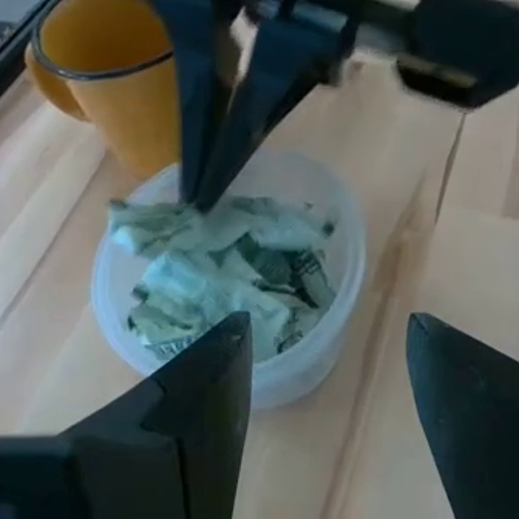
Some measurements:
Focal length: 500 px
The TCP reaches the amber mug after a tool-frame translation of 0.128 m left, 0.061 m up and 0.234 m forward.
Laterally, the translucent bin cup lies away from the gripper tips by 0.012 m left.
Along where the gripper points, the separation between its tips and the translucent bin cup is 0.110 m.
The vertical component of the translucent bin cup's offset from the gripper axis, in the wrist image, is 0.012 m up.
